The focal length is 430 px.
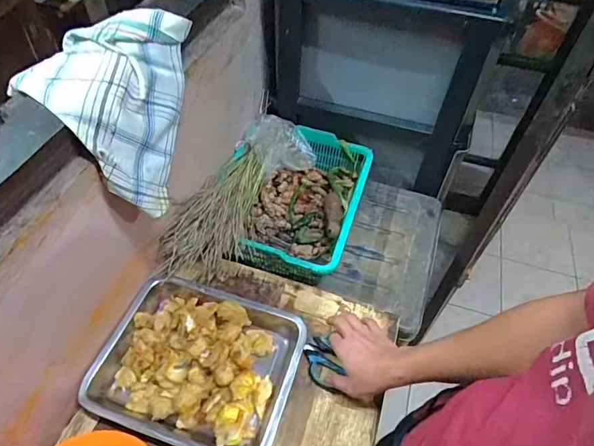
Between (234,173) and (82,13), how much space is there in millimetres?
1756

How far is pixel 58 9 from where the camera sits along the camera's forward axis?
203.8 cm

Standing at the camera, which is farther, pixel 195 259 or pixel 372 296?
pixel 372 296

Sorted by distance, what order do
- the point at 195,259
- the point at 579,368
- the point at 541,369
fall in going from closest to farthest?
the point at 579,368, the point at 541,369, the point at 195,259

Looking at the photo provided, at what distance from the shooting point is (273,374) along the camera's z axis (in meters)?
0.71

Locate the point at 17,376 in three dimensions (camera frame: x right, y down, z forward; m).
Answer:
(-0.345, 0.188, 0.528)

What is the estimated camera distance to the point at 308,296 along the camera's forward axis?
805mm

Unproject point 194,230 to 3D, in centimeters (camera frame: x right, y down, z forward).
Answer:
(-19.4, 1.4, 80.7)

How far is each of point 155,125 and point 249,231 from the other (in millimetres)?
367

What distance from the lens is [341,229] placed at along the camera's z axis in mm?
880

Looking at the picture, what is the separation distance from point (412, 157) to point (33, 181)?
0.81m

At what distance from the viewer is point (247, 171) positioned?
953mm

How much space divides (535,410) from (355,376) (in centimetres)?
31.0

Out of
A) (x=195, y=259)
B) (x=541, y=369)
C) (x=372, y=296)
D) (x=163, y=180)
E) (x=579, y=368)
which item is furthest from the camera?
(x=372, y=296)

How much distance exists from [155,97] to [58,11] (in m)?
1.91

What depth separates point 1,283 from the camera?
451 mm

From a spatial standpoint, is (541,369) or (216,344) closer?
(541,369)

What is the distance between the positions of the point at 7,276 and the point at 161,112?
0.30 metres

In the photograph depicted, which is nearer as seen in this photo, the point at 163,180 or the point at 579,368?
the point at 579,368

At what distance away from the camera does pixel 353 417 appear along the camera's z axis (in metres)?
0.67

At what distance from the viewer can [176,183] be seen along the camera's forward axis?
102.8 centimetres

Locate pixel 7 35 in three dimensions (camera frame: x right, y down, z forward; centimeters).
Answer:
(-111.8, -72.1, 163.1)

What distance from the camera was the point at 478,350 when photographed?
49.5 cm
